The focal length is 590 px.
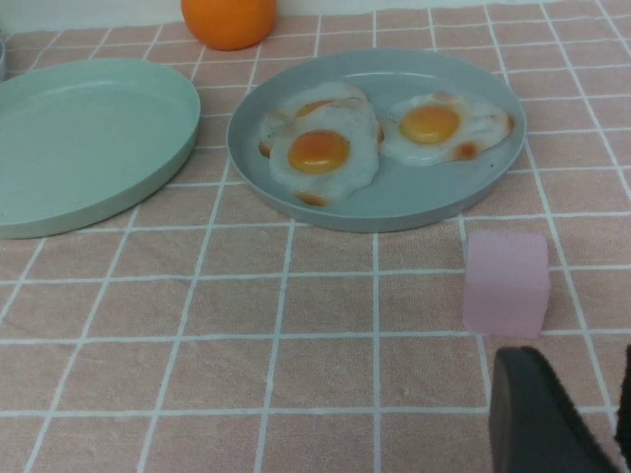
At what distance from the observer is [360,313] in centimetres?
29.3

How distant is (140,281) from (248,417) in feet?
0.35

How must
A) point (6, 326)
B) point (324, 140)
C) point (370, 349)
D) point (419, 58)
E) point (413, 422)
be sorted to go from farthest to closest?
point (419, 58)
point (324, 140)
point (6, 326)
point (370, 349)
point (413, 422)

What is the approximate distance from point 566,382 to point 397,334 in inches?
3.02

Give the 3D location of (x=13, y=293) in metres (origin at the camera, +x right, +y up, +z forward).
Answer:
(-0.163, -0.031, 0.331)

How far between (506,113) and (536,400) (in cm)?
32.4

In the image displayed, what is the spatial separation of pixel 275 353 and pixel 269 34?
0.34 meters

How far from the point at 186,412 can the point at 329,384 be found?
0.209 ft

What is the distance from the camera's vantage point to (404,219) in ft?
1.05

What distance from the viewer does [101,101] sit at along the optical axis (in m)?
0.47

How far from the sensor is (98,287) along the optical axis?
1.072 ft

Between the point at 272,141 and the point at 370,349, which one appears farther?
the point at 272,141

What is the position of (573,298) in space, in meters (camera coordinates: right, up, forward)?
(0.125, -0.030, 0.284)

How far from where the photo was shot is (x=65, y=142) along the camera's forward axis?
1.419 ft

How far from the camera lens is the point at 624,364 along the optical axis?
256mm

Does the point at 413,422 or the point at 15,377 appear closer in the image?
the point at 413,422

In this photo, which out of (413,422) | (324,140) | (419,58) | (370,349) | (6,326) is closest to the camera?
(413,422)

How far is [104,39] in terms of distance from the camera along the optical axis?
558 millimetres

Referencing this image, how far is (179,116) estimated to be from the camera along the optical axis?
43.6 centimetres

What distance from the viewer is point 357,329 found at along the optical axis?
28.6 centimetres

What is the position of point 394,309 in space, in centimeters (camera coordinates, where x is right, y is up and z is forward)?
(3.9, -3.6, 29.2)

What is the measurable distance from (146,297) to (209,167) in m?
0.11

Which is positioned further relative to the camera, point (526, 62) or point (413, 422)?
point (526, 62)
